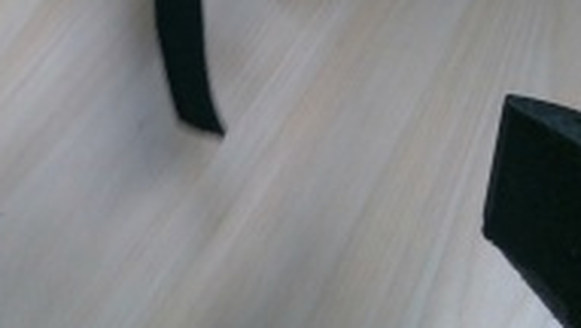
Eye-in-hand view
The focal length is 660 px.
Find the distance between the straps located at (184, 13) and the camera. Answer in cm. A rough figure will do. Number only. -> 17
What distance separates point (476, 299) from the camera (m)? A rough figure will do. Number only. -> 0.18
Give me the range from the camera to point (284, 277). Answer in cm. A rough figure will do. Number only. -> 17
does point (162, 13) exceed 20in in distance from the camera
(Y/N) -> N
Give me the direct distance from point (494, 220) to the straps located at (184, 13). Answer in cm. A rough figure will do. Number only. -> 10
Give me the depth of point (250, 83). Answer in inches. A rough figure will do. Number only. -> 8
